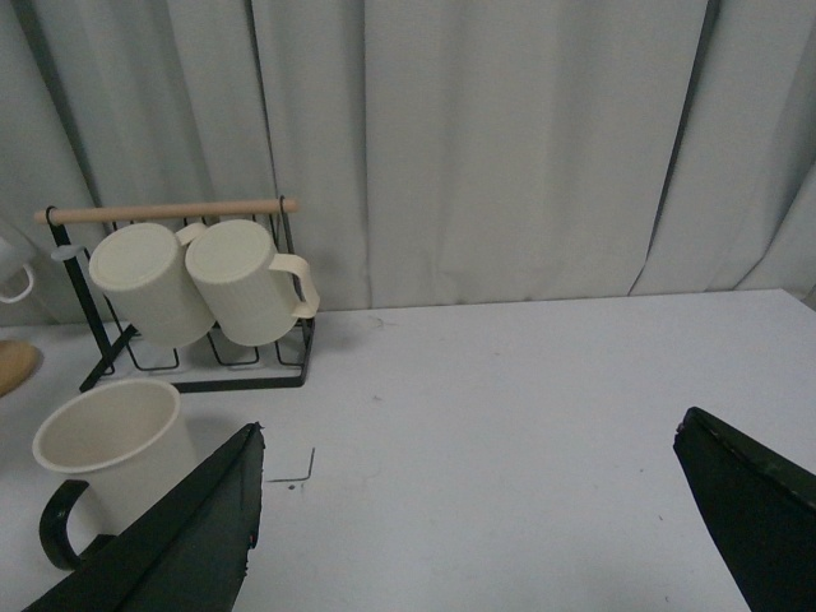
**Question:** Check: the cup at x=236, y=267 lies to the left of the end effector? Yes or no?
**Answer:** yes

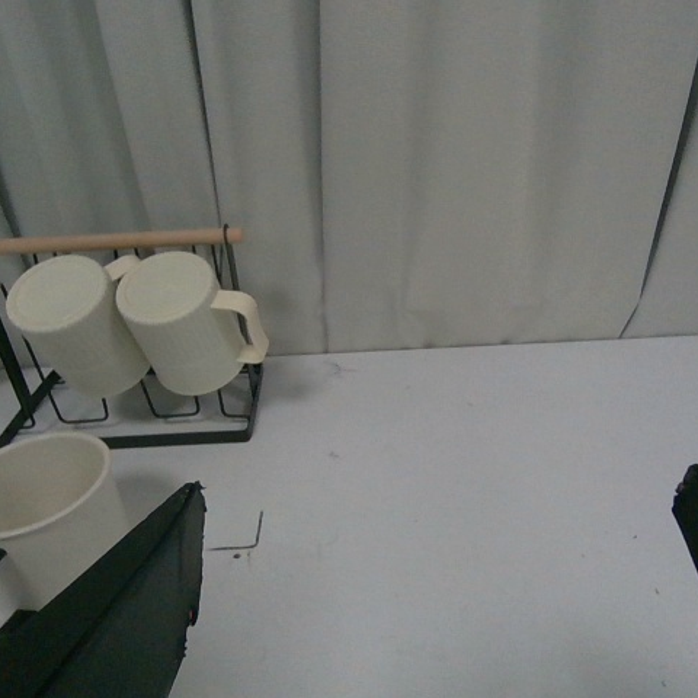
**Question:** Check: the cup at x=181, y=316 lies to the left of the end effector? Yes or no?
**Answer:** yes

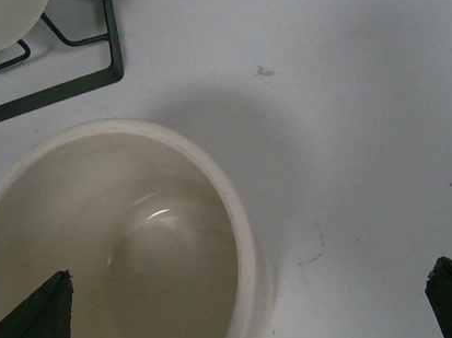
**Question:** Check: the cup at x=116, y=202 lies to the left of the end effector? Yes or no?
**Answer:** yes

